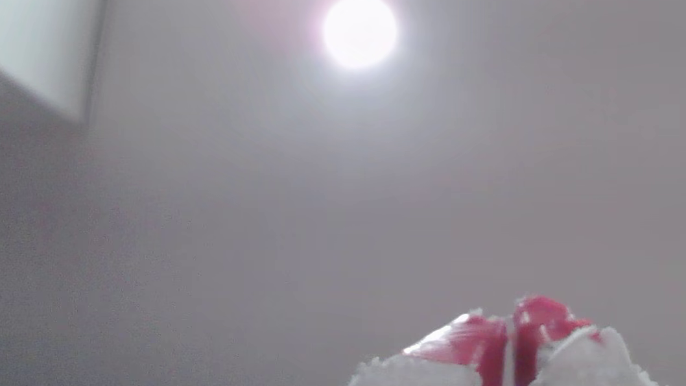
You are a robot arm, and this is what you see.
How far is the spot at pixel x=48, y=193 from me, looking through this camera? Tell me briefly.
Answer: Somewhere near 124.0 centimetres.
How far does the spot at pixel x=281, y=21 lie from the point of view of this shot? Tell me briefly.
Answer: Maybe 122.3 centimetres.
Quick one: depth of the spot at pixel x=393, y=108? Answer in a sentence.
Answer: It's about 119.0 centimetres away.
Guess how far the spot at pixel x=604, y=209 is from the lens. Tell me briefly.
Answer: Close to 113.7 centimetres.
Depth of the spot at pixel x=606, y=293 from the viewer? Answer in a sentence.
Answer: It's 112.3 centimetres away.
